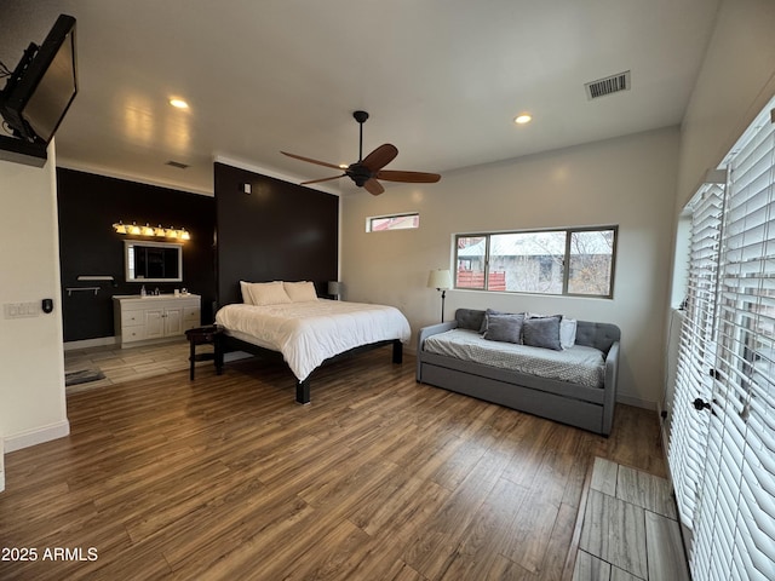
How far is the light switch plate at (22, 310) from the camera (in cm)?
232.6
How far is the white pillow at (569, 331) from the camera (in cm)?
352.0
